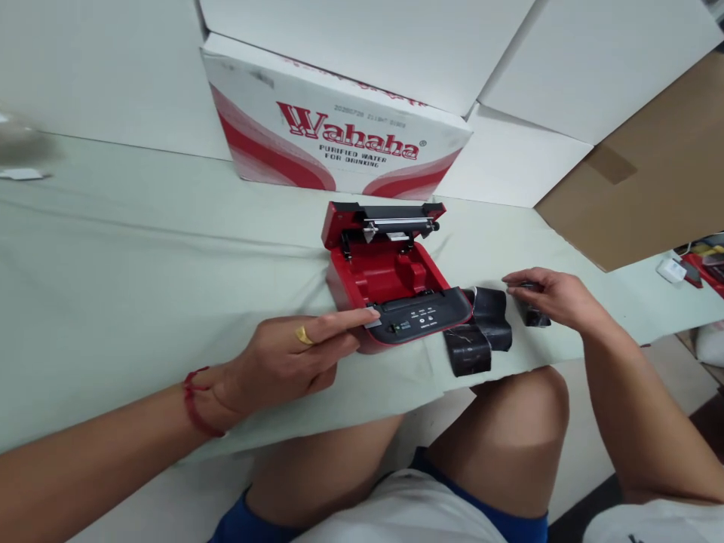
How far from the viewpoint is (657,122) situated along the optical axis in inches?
13.17

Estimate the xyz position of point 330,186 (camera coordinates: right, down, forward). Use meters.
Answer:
(-0.052, -0.201, 0.455)

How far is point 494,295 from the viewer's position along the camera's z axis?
1.142 feet

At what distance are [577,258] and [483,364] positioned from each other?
1.628 feet

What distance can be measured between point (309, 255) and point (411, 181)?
0.882 feet

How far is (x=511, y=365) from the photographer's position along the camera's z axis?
30.3cm

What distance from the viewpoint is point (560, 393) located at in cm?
28.2

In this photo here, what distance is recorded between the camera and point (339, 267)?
0.875ft

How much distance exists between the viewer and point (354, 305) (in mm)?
244

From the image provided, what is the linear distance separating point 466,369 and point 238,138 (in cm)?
50.2

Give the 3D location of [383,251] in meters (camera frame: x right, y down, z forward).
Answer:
(0.030, -0.037, 0.332)

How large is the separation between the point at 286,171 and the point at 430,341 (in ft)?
1.341

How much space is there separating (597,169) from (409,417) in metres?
0.976

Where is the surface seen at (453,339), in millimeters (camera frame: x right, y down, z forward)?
(123, 123, 303)

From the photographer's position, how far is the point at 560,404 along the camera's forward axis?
275 millimetres

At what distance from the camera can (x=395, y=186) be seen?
0.459m

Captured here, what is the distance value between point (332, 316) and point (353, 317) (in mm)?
18

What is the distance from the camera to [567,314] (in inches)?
8.76
